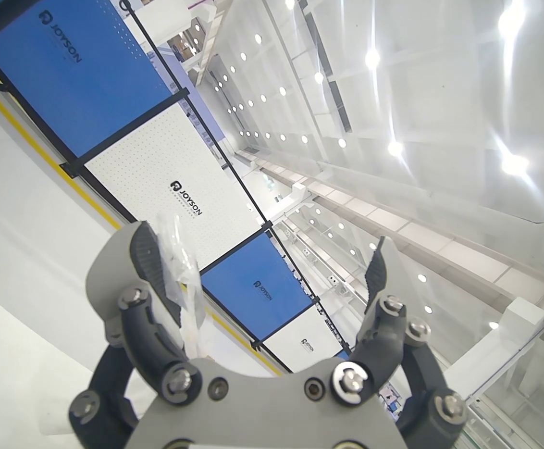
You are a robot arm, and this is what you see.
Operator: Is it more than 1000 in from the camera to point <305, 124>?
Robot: no
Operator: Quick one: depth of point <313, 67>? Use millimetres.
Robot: 9633
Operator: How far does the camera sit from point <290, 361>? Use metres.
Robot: 3.478
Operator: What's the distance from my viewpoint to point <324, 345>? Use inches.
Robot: 141.4
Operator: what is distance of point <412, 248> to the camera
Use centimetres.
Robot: 914.8
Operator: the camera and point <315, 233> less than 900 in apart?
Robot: yes
